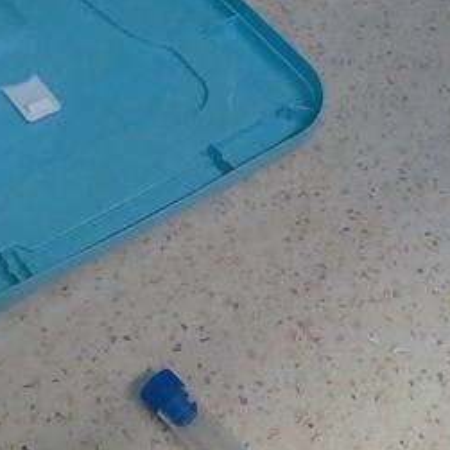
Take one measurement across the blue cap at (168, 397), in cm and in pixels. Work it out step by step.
Real size ≈ 2.3 cm
Endpoints: (148, 378), (193, 422)
Apparent size = √((193 − 148)² + (422 − 378)²) = 63 px
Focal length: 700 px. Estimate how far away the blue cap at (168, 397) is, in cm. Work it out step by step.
Depth = focal length × real size / apparent size = 700 × 2.3 / 63 = 25.6 cm
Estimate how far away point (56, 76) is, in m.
0.349
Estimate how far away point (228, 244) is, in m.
0.310
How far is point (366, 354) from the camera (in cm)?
28.7
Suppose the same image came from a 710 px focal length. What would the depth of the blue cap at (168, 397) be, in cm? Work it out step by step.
Depth = focal length × real size / apparent size = 710 × 2.3 / 63 = 25.9 cm
